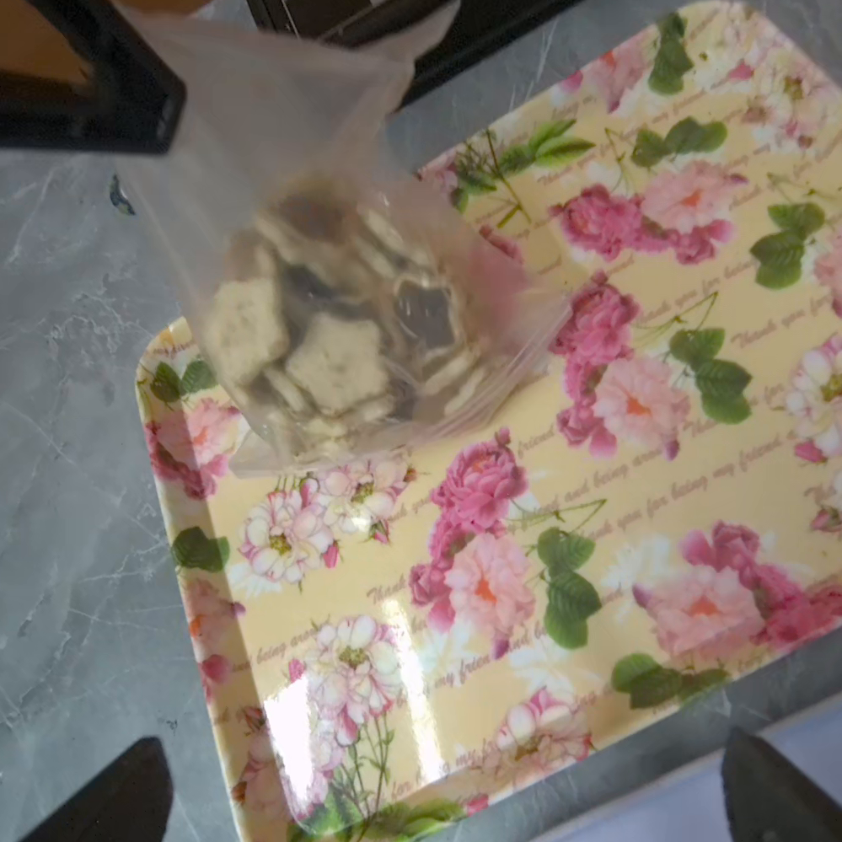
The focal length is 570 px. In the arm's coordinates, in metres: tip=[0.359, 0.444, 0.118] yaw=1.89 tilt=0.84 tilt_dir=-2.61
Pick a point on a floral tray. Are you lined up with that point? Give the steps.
Floral tray: pixel (707, 476)
Where the gripper would land, going straight down: (521, 720)
Error right in the image ≈ 0.066 m
Error up in the image ≈ 0.071 m
Image right, in the arm's axes = (cos(yaw), sin(yaw)) = (cos(1.89), sin(1.89)) = (-0.314, 0.949)
Image up, in the arm's axes = (-sin(yaw), cos(yaw)) = (-0.949, -0.314)
Move = error right * image right + error up * image up = 0.066 * (-0.314, 0.949) + 0.071 * (-0.949, -0.314) = (-0.088, 0.040) m
New position = tip + move = (0.359, 0.444) + (-0.088, 0.040) = (0.271, 0.484) m
Length of the move = sqrt((-0.088)^2 + 0.040^2) = 0.097 m
Lined up (within 0.02 m)? 0.097 >= 0.02, so no
